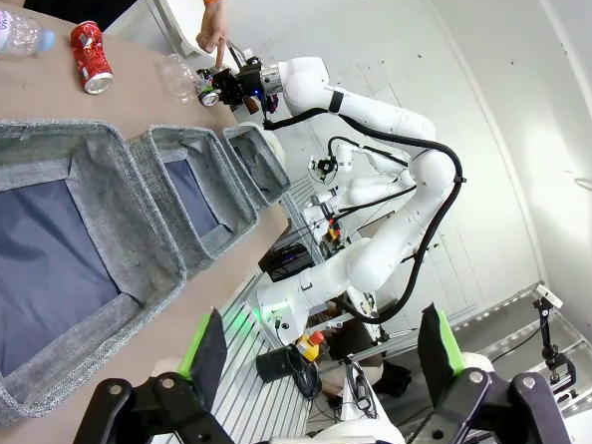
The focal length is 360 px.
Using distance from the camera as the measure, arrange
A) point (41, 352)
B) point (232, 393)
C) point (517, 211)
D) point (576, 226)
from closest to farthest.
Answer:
1. point (41, 352)
2. point (232, 393)
3. point (576, 226)
4. point (517, 211)

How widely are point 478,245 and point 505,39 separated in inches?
85.46

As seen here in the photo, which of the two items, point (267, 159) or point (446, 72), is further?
point (446, 72)

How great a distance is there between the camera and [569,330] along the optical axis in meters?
2.716

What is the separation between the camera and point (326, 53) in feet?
11.218

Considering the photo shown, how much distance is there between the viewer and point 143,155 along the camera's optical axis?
47.1 centimetres

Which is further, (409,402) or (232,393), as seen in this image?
(409,402)

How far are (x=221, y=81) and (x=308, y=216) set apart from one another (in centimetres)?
132.0

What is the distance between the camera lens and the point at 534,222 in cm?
320.1

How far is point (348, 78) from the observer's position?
3448 mm

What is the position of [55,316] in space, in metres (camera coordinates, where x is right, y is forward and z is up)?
(-0.242, 0.298, -0.094)

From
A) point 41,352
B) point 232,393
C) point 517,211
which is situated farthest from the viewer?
point 517,211

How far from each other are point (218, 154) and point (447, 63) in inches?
131.70

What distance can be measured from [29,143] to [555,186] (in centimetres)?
327.9

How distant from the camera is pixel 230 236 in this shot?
74.4 centimetres

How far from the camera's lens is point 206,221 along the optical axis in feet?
2.290

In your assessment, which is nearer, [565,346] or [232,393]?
[232,393]

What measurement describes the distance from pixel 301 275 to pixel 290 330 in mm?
174

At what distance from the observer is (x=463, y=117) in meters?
3.301

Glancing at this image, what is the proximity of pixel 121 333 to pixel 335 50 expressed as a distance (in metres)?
3.638

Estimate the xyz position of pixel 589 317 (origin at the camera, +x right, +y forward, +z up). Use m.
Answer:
(2.739, 2.489, -0.890)

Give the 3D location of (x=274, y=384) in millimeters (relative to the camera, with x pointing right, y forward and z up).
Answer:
(-59, 917, -442)

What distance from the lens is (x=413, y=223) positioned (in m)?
0.918
